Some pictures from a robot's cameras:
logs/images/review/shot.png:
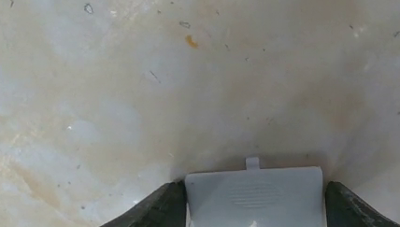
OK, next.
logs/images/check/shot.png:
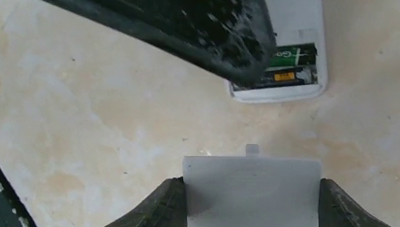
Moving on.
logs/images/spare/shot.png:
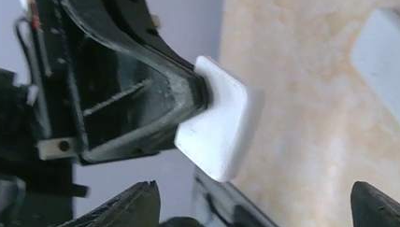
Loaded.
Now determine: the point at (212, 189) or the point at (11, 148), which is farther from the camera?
the point at (212, 189)

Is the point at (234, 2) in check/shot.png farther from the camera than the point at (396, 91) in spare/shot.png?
no

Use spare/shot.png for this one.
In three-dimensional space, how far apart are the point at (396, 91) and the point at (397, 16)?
6.1 cm

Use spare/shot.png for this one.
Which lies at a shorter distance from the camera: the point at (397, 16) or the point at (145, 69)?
the point at (145, 69)

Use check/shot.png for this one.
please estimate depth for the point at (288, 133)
22.2 cm

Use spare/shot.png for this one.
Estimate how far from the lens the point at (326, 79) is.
39.5 cm

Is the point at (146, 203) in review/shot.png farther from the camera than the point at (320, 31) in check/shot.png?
no

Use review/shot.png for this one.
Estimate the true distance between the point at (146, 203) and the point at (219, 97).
4.1 cm

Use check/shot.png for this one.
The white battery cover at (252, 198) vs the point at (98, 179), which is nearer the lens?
the white battery cover at (252, 198)

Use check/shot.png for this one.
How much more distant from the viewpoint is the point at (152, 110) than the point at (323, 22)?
4.0 cm

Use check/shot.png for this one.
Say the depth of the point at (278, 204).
14.3 cm

